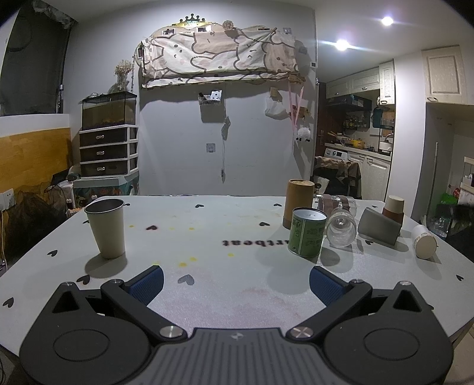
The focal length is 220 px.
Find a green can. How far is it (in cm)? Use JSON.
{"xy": [308, 222], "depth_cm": 40.4}
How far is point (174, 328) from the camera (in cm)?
6.3
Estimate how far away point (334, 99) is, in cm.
281.3
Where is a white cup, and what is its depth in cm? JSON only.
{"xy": [106, 213], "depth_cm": 34.0}
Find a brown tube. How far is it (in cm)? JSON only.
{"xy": [300, 190], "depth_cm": 50.9}
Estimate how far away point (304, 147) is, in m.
1.328
